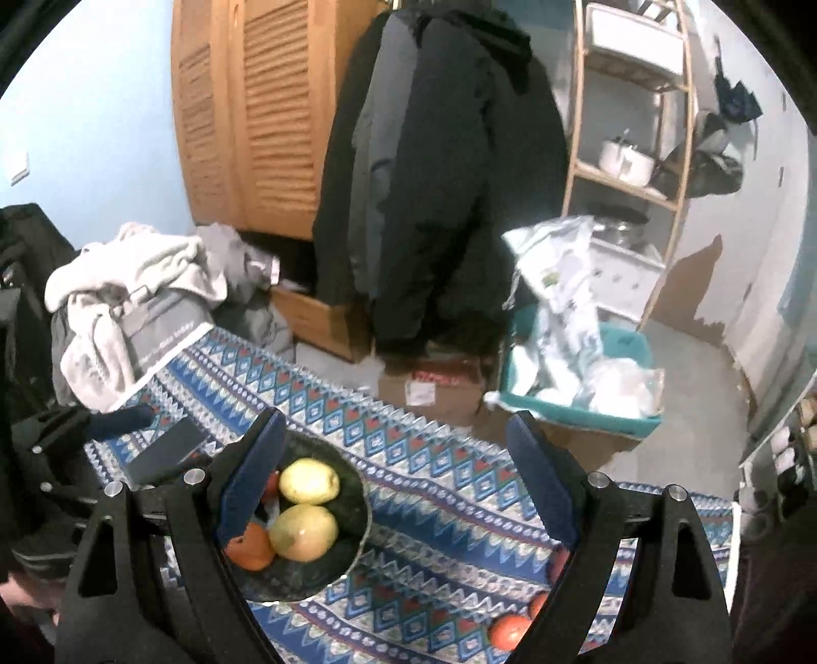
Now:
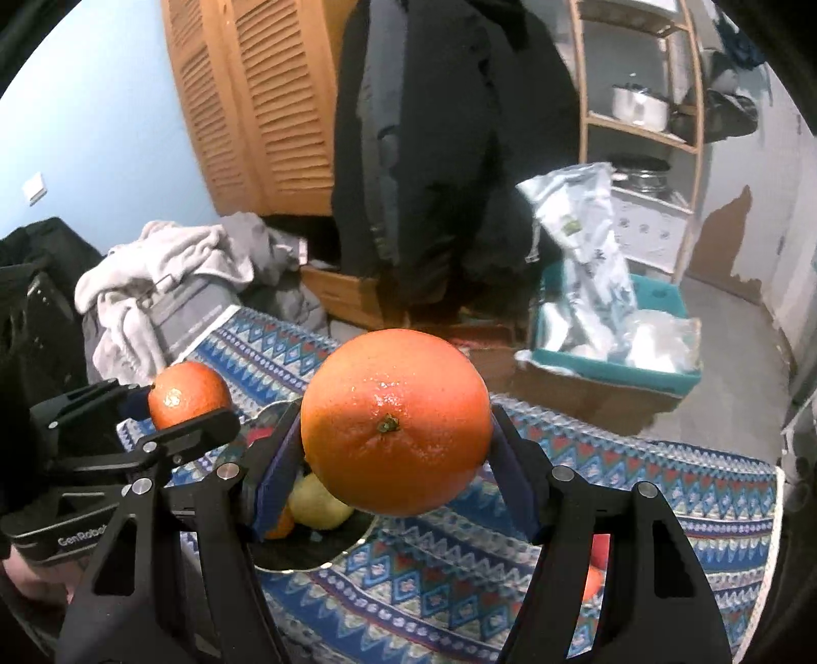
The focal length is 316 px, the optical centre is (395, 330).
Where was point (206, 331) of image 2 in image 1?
[176, 348]
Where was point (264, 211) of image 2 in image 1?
[242, 226]
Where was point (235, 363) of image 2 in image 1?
[206, 385]
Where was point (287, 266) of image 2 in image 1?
[259, 285]
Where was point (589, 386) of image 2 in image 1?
[553, 429]
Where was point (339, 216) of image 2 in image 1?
[319, 242]
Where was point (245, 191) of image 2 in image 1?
[225, 203]
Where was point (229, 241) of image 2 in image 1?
[206, 256]
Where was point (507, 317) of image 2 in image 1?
[473, 354]
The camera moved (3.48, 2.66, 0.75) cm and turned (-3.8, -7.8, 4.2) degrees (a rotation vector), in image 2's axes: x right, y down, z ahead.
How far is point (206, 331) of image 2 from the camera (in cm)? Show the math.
Match in image 1: (176, 348)
Lens distortion: too large to triangulate
Depth ~ 59.9 cm
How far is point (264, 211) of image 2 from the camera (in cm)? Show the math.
Match in image 1: (242, 226)
Lens distortion: too large to triangulate
Depth ~ 93.5 cm
